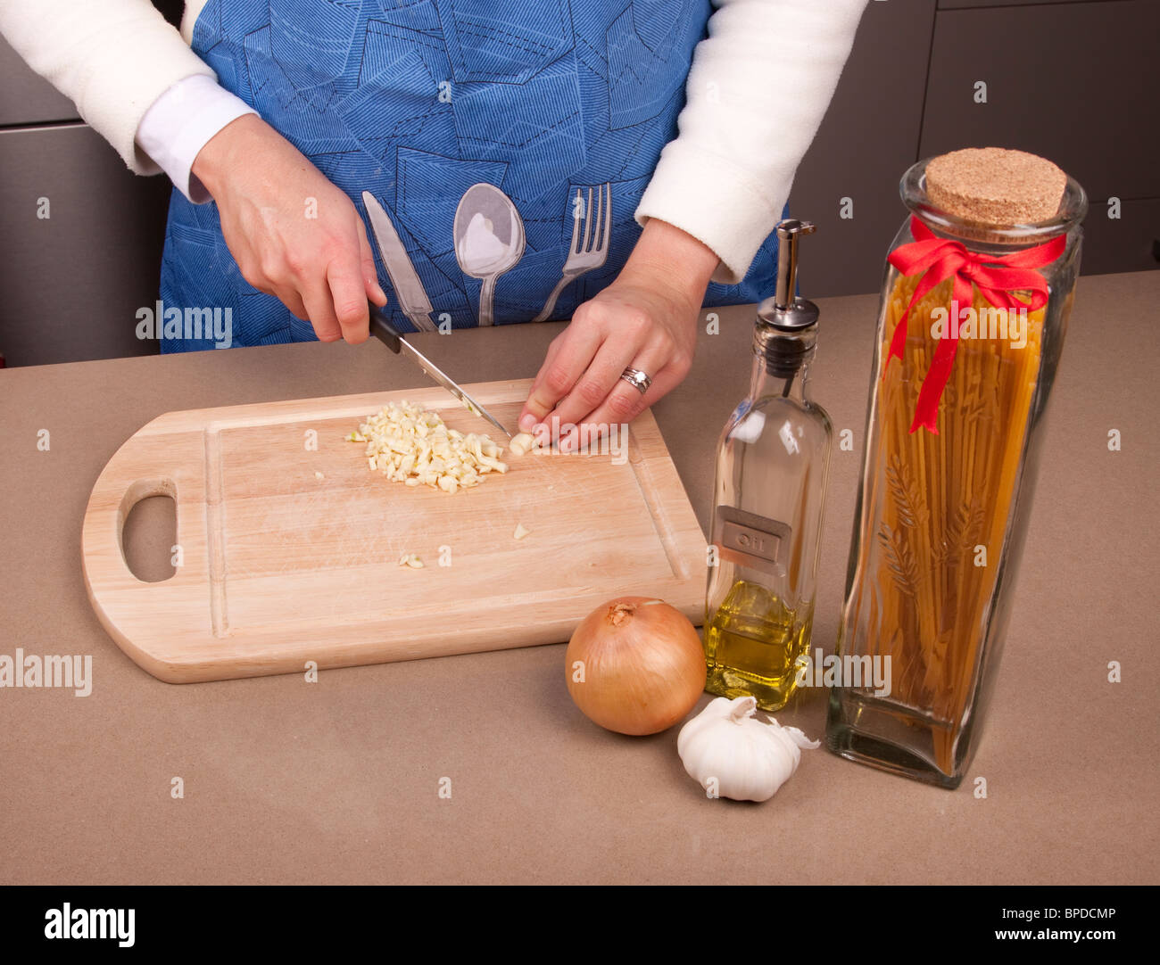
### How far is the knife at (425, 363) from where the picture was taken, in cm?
111.2 cm

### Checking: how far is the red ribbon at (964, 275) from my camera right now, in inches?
29.0 in

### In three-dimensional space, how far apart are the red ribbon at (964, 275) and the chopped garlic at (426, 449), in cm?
44.4 cm

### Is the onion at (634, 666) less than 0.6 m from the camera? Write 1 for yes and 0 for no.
0

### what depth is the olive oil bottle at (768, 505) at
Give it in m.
0.862 m

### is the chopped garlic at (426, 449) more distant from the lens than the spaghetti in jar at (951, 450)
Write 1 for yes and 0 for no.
1

